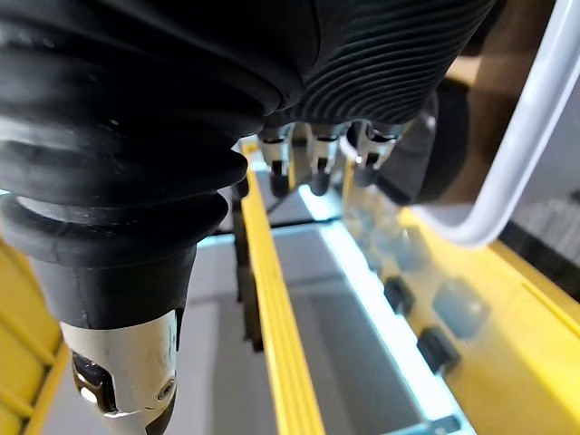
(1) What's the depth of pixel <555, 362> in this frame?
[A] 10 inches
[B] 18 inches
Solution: B
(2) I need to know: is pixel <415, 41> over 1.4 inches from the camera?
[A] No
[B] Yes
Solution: B
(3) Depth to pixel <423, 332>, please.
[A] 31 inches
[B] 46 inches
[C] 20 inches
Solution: A
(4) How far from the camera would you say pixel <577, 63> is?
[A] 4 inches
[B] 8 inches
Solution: B
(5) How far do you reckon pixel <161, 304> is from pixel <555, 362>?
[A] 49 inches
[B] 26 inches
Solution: B
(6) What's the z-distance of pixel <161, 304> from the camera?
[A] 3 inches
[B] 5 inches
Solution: A
